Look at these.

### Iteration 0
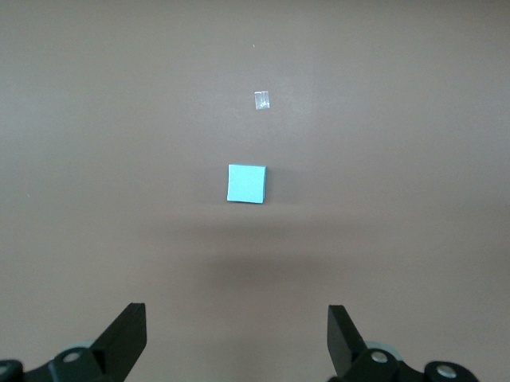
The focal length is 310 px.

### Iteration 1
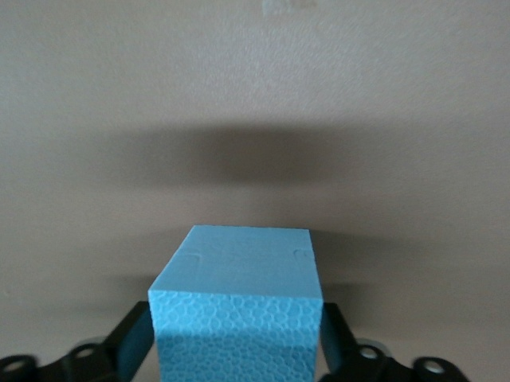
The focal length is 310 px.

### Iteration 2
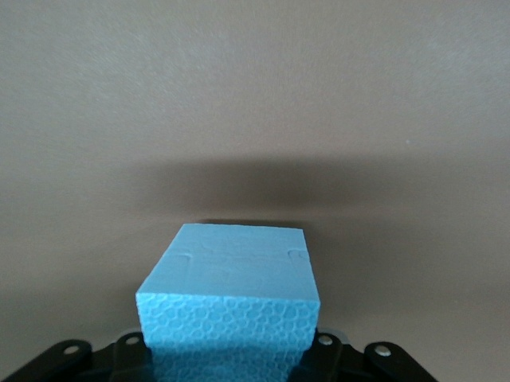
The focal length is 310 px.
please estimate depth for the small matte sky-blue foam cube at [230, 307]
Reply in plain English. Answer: The small matte sky-blue foam cube at [230, 307] sits 10.1 centimeters from the camera.
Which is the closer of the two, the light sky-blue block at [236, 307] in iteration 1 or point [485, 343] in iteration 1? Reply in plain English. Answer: Between the light sky-blue block at [236, 307] in iteration 1 and point [485, 343] in iteration 1, the one closer to the camera is the light sky-blue block at [236, 307] in iteration 1.
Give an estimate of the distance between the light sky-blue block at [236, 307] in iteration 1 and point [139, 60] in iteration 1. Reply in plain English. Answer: Between the light sky-blue block at [236, 307] in iteration 1 and point [139, 60] in iteration 1, the distance is 11.4 centimeters.
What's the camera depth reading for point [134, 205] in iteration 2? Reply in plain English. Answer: Point [134, 205] in iteration 2 is at a depth of 16.4 centimeters.
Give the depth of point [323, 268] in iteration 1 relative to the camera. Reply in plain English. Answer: The camera sees point [323, 268] in iteration 1 at a depth of 16.8 centimeters.
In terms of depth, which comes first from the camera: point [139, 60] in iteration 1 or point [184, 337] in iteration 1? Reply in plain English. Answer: Between point [139, 60] in iteration 1 and point [184, 337] in iteration 1, the one that comes first in depth is point [184, 337] in iteration 1.
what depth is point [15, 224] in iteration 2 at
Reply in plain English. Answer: Point [15, 224] in iteration 2 sits 15.9 centimeters from the camera.
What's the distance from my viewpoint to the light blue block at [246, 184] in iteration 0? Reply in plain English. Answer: Measured from the camera, the light blue block at [246, 184] in iteration 0 is 51.2 centimeters away.
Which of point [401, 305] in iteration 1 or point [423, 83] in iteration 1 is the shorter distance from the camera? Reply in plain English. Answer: Comparing point [401, 305] in iteration 1 with point [423, 83] in iteration 1, the nearer to the camera is point [423, 83] in iteration 1.
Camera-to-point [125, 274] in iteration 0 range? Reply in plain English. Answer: The estimated depth of point [125, 274] in iteration 0 from the camera is 59.2 centimeters.
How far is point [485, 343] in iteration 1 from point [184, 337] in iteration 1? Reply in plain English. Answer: The real-world distance between point [485, 343] in iteration 1 and point [184, 337] in iteration 1 is approximately 17.1 centimeters.
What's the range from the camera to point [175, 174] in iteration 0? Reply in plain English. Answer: In camera coordinates, point [175, 174] in iteration 0 has a depth of 56.3 centimeters.
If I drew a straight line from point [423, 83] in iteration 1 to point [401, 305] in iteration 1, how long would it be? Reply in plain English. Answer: The direct distance between point [423, 83] in iteration 1 and point [401, 305] in iteration 1 works out to 11.6 centimeters.
